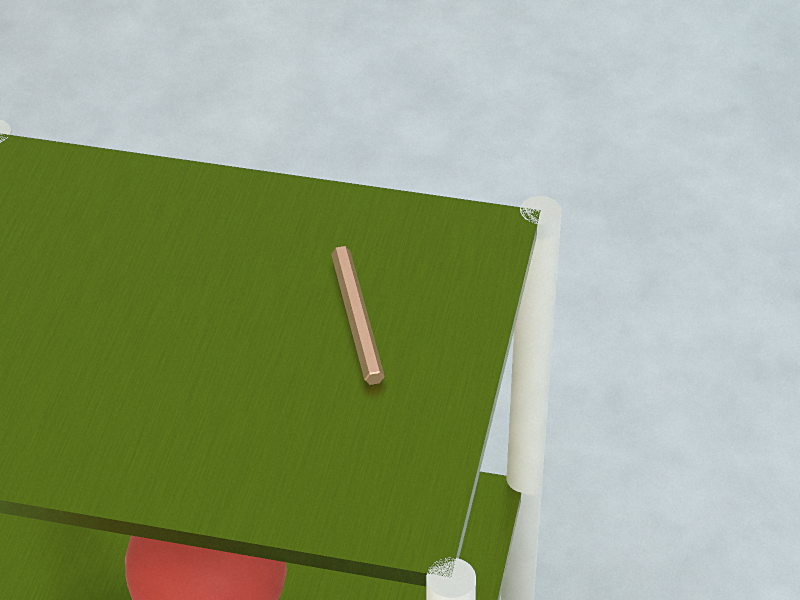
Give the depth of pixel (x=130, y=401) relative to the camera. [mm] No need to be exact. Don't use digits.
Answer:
Eight hundred seventy-eight millimetres
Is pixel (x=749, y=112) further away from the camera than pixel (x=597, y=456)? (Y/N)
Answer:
Y
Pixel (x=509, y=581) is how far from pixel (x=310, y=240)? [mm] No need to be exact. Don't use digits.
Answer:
Three hundred thirteen millimetres
